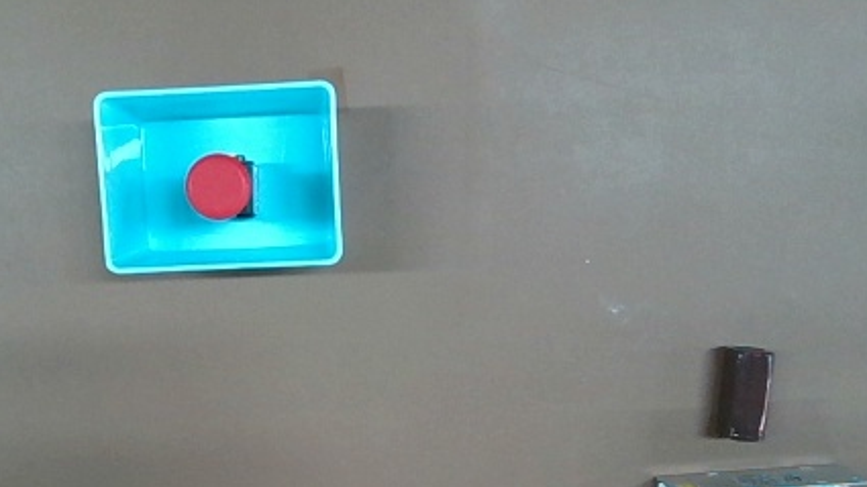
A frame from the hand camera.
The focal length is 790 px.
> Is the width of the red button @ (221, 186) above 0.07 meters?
no
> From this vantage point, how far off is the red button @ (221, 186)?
18.4 inches, roughly.
